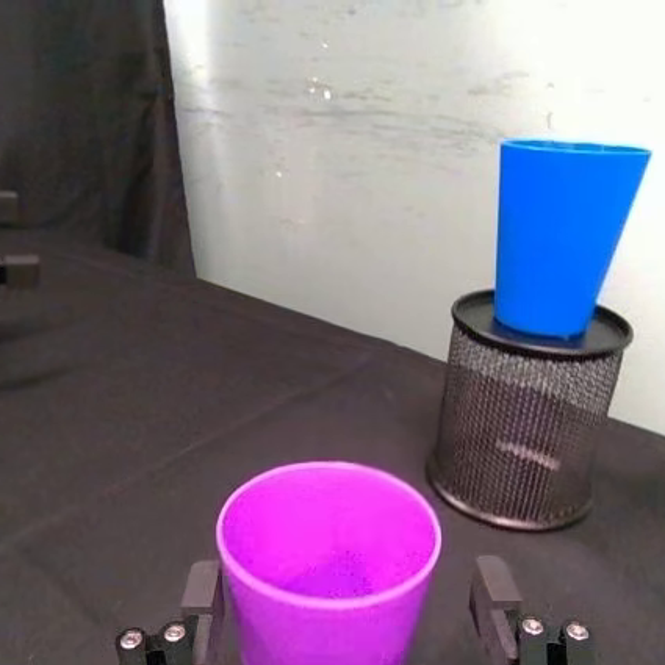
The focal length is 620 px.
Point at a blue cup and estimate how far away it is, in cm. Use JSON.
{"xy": [565, 194], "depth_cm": 25.3}
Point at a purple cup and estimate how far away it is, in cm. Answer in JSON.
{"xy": [329, 546], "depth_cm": 21.3}
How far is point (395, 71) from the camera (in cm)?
75.4
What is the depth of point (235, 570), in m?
0.163
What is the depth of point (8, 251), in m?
0.747
